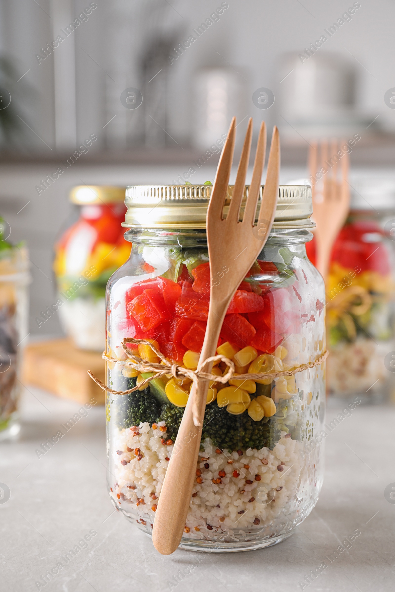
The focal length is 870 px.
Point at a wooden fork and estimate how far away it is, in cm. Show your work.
Position in the image: (238, 263)
Edge pixels: (164, 553), (262, 123)
Size in the image = √((262 − 164)² + (553 − 123)²) = 441 px
Physical size ≈ 16.2 cm
Depth = focal length × physical size / size in the image = 870 × 16.2 / 441 = 32.0 cm
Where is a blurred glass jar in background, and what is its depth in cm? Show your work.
Position in the image: (90, 262)
Edge pixels: (78, 346), (100, 186)
Size in the image = √((100 − 78)² + (346 − 186)²) = 162 px
Physical size ≈ 10.7 cm
Depth = focal length × physical size / size in the image = 870 × 10.7 / 162 = 57.5 cm
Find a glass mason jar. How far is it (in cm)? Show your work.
Position in the image: (254, 339)
Edge pixels: (201, 188), (234, 549)
Size in the image = √((234 − 201)² + (549 − 188)²) = 363 px
Physical size ≈ 13.9 cm
Depth = focal length × physical size / size in the image = 870 × 13.9 / 363 = 33.3 cm
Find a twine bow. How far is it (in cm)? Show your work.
Position in the image: (185, 371)
Edge pixels: (88, 371), (322, 362)
Size in the image = √((322 − 88)² + (371 − 362)²) = 234 px
Physical size ≈ 8.8 cm
Depth = focal length × physical size / size in the image = 870 × 8.8 / 234 = 32.7 cm
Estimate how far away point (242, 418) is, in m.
0.325
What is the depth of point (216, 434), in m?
0.325
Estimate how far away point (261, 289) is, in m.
0.327
